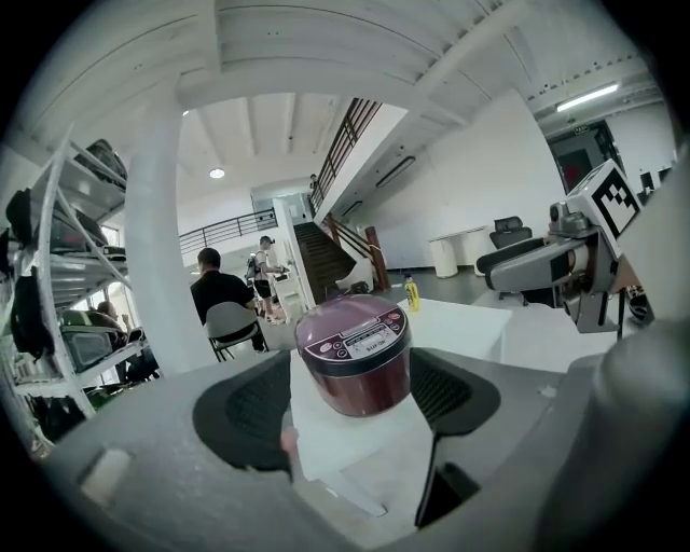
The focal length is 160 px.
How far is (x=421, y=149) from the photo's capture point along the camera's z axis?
2.607 meters

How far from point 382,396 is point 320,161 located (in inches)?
316.75

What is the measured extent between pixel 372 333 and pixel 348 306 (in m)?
0.112

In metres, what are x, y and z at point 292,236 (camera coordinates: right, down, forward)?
(-0.904, -0.580, 2.586)

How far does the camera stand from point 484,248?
206.5 cm

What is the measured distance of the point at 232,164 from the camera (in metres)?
4.907

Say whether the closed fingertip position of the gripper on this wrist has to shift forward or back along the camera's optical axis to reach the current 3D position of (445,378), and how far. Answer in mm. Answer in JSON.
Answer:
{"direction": "back", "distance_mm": 51}

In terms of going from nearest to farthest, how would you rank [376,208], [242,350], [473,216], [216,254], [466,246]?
[216,254]
[242,350]
[473,216]
[466,246]
[376,208]

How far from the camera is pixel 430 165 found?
2.605 m

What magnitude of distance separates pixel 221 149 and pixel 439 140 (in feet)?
21.526

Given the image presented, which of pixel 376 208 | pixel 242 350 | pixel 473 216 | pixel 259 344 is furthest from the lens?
pixel 376 208

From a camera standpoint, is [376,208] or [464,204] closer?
[464,204]

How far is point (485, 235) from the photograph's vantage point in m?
2.007

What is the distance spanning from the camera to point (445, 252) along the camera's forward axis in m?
2.610

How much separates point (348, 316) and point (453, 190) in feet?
10.559

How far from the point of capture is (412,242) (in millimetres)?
3780

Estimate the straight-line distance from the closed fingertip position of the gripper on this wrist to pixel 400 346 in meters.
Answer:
0.188

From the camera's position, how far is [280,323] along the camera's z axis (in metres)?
2.890

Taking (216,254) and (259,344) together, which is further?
(259,344)

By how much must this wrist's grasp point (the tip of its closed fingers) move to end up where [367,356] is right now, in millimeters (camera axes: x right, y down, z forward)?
(23, 81, 128)

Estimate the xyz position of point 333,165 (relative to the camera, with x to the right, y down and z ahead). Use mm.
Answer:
(-346, -2733, 3736)

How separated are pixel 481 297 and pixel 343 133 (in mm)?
3937

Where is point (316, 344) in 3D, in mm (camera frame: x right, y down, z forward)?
(-57, 137, 285)

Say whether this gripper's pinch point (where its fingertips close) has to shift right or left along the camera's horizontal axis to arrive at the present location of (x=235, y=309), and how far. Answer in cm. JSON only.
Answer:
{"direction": "left", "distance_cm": 91.1}

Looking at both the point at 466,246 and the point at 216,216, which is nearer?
the point at 466,246

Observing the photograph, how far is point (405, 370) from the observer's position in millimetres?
267

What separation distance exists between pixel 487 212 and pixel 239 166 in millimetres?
7864
